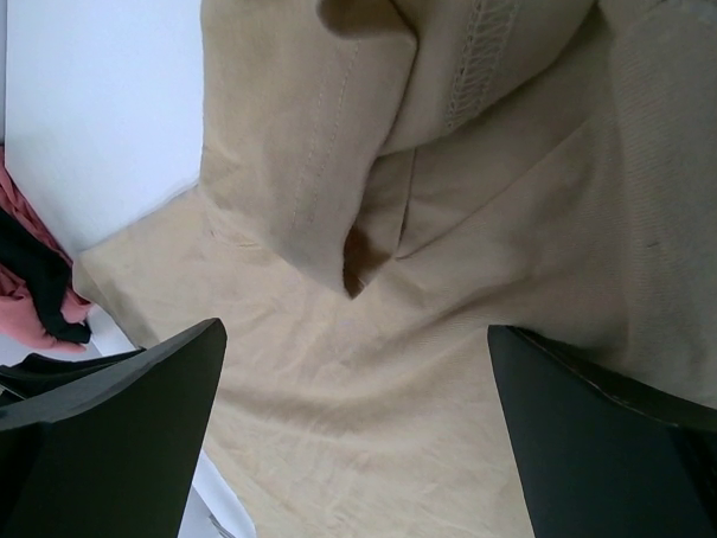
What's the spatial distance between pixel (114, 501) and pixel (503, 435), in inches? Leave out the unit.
5.5
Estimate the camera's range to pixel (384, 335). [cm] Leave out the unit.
20.0
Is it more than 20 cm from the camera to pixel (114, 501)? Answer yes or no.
No.
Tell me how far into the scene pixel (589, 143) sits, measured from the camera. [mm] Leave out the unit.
105
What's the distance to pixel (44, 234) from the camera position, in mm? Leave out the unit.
572
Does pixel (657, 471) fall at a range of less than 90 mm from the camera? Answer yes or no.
Yes.
